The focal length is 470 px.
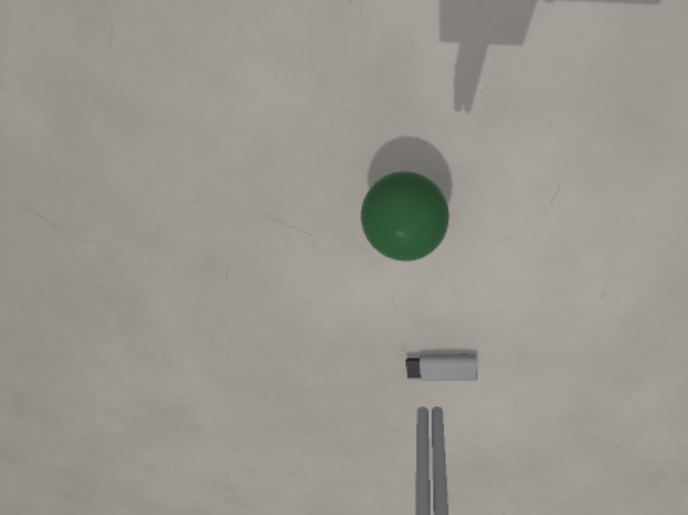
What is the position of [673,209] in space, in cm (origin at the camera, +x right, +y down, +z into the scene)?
(16.4, -2.4, 21.1)

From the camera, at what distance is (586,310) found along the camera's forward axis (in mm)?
244

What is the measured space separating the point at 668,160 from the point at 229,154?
8.60 inches

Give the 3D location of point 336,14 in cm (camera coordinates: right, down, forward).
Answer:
(0.0, -10.5, 22.3)

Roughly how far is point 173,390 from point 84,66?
207 millimetres

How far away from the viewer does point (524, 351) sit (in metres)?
0.265

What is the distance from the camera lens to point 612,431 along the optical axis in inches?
10.71

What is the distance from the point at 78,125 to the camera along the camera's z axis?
281 mm

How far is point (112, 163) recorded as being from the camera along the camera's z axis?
0.286 m

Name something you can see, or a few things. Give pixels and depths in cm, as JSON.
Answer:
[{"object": "ball", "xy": [405, 215], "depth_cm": 20.8}, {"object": "plug", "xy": [443, 367], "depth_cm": 27.5}]

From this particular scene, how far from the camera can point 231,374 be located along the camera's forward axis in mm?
332

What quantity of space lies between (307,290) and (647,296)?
195mm

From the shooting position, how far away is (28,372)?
14.95 inches

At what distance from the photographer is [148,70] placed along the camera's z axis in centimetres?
25.8

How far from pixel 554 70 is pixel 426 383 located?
0.629 feet
